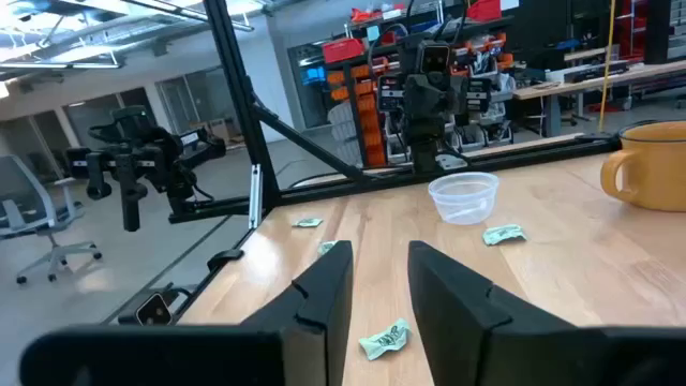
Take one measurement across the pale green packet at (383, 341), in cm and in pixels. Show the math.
True size ≈ 4.8 cm
Opposite edges: (365, 351), (409, 329)
Apparent size = √((409 − 365)² + (351 − 329)²) = 49 px
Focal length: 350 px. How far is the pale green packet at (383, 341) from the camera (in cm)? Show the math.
Depth = focal length × true size / apparent size = 350 × 4.8 / 49 = 34.3 cm
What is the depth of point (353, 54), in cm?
242.3
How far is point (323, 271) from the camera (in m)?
0.082
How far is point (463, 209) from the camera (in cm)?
51.6
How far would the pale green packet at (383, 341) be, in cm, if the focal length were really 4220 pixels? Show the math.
Depth = focal length × true size / apparent size = 4220 × 4.8 / 49 = 413.4 cm
